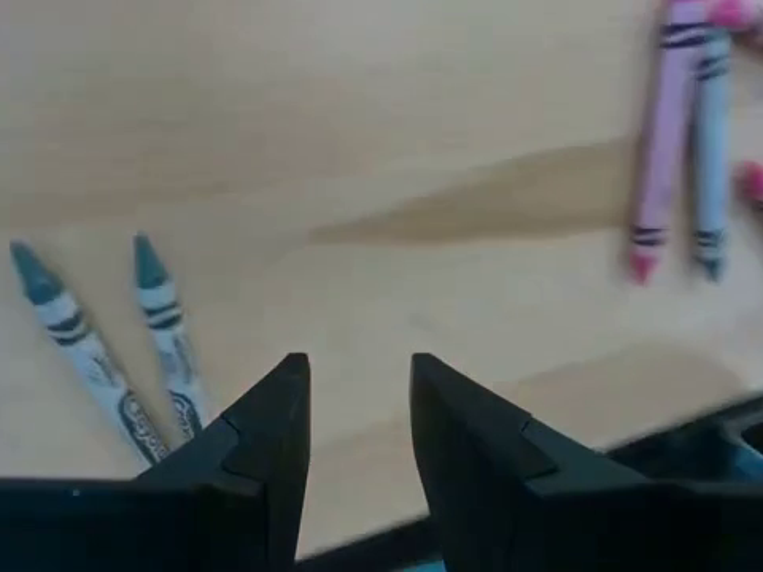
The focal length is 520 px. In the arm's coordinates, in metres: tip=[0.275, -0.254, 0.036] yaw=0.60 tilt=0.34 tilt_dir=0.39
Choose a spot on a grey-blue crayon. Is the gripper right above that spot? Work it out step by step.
Grey-blue crayon: pixel (62, 318)
Spot straight below the gripper: (300, 294)
Gap right in the image ≈ -0.062 m
Gap up in the image ≈ 0.003 m
Image right, in the arm's axes = (cos(yaw), sin(yaw)) = (cos(0.60), sin(0.60)) = (0.825, 0.565)
Image up, in the arm's axes = (-sin(yaw), cos(yaw)) = (-0.565, 0.825)
Move = gap right × image right + gap up × image up = -0.062 × (0.825, 0.565) + 0.003 × (-0.565, 0.825) = (-0.053, -0.033) m
New position = tip + move = (0.275, -0.254) + (-0.053, -0.033) = (0.222, -0.287) m
Distance to move = √((-0.053)² + (-0.033)²) = 0.062 m
Lined up (within 0.02 m)? 0.062 ≥ 0.02, so no
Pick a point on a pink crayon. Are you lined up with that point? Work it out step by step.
Pink crayon: pixel (684, 30)
Spot straight below the gripper: (300, 294)
Gap right in the image ≈ 0.115 m
Gap up in the image ≈ 0.070 m
Image right, in the arm's axes = (cos(yaw), sin(yaw)) = (cos(0.60), sin(0.60)) = (0.825, 0.565)
Image up, in the arm's axes = (-sin(yaw), cos(yaw)) = (-0.565, 0.825)
Move = gap right × image right + gap up × image up = 0.115 × (0.825, 0.565) + 0.070 × (-0.565, 0.825) = (0.055, 0.123) m
New position = tip + move = (0.275, -0.254) + (0.055, 0.123) = (0.330, -0.131) m
Distance to move = √(0.055² + 0.123²) = 0.135 m
Lined up (within 0.02 m)? 0.135 ≥ 0.02, so no
